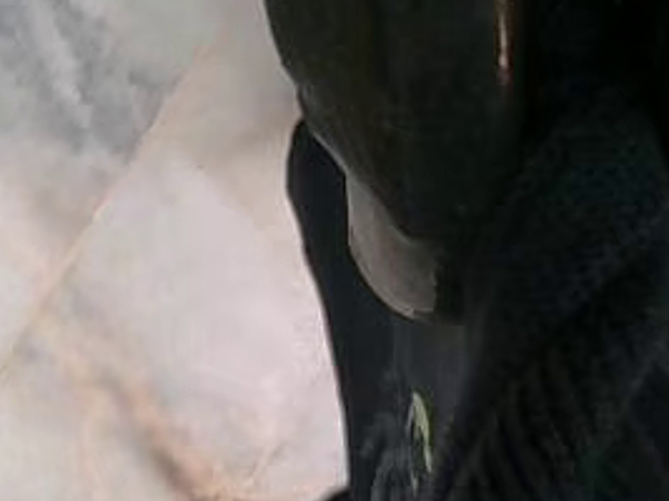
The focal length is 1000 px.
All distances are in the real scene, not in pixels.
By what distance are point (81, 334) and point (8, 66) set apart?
0.738 ft

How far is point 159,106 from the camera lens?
82.4 centimetres

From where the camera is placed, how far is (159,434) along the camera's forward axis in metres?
0.935

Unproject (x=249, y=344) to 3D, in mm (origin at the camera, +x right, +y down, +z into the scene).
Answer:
(-74, 85, 902)

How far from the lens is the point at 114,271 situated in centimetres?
87.6

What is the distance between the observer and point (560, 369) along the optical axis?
6.3 centimetres

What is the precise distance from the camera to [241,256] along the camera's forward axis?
871mm

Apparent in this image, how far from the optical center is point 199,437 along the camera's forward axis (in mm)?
937

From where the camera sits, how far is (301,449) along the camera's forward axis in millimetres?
939

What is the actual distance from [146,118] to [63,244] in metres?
0.128

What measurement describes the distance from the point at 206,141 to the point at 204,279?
0.119 metres

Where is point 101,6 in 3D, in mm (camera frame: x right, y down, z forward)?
(-166, -175, 796)

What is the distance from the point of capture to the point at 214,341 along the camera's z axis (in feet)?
2.956

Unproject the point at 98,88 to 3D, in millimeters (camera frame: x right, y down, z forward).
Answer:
(-175, -119, 820)

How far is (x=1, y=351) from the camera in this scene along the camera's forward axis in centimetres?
90.4
